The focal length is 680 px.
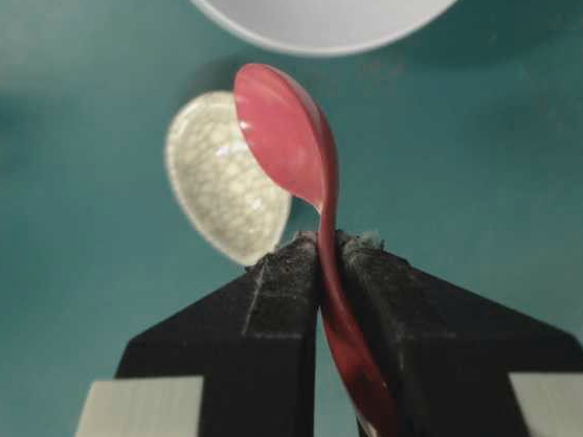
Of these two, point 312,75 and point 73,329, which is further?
point 73,329

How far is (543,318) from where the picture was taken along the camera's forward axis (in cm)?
33.9

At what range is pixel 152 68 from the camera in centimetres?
36.2

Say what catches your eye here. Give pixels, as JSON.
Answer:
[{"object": "spoon", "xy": [291, 141]}]

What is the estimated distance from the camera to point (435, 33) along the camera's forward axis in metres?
0.33

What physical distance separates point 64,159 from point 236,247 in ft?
0.38

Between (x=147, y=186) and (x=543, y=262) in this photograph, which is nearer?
(x=543, y=262)

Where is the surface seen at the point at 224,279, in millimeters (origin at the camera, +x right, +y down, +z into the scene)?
(-37, 34, 377)

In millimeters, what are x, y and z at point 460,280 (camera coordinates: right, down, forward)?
(86, 32, 346)

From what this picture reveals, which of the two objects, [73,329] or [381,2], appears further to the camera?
[73,329]

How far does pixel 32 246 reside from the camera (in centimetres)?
40.1

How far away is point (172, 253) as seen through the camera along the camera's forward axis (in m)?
0.38

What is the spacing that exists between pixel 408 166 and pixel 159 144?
0.441ft

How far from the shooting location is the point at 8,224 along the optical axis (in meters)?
0.40

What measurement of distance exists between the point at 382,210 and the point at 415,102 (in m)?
0.06

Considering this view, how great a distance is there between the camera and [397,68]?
334 millimetres

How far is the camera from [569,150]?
0.32m

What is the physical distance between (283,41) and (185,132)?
0.273 feet
